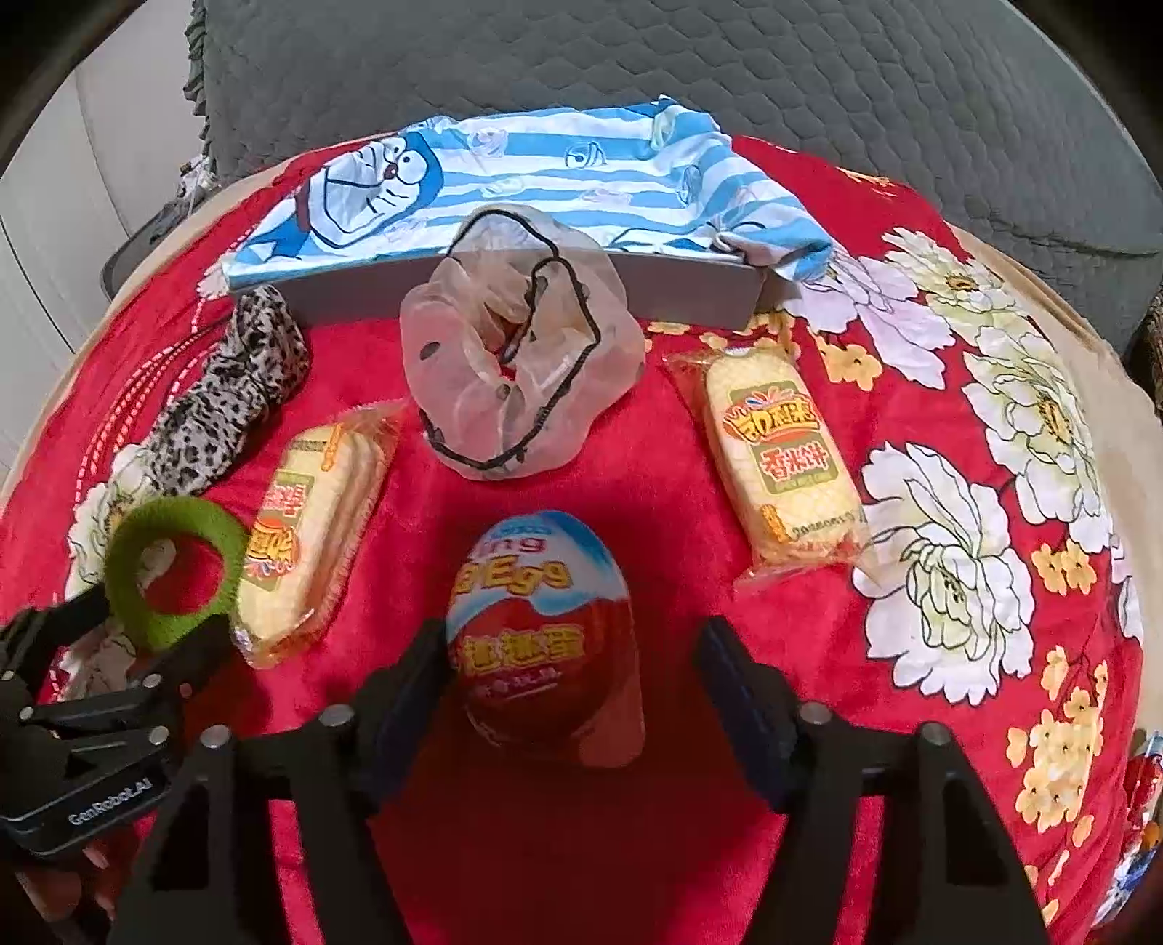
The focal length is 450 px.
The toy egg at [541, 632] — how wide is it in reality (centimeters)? It's about 4 centimeters across.
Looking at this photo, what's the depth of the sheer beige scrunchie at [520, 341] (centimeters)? 15 centimeters.
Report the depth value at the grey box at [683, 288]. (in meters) I'd estimate 0.18 meters.
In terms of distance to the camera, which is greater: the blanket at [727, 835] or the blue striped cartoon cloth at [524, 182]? Farther: the blue striped cartoon cloth
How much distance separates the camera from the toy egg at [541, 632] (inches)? Roughly 4 inches from the viewpoint.
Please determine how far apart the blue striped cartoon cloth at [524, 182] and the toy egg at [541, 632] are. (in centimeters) Approximately 34 centimeters.
